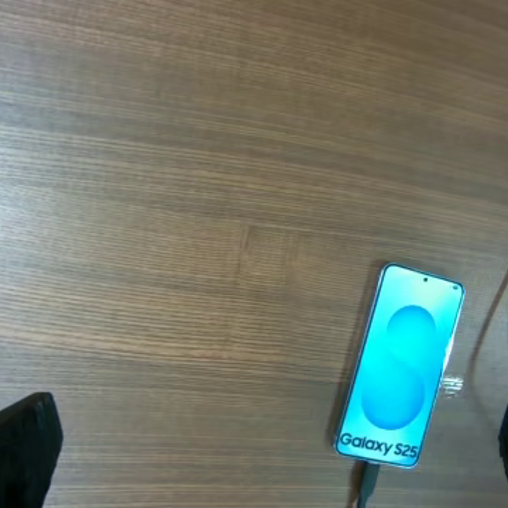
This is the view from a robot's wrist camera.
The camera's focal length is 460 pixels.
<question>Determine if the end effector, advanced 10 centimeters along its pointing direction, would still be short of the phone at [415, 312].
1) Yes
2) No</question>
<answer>1</answer>
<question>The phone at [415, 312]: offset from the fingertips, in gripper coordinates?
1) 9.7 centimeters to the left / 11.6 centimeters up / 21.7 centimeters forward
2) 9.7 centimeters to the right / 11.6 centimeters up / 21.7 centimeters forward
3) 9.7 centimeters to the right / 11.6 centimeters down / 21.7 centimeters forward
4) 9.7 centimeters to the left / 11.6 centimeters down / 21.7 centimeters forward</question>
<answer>3</answer>
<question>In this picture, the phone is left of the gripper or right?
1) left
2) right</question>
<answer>2</answer>
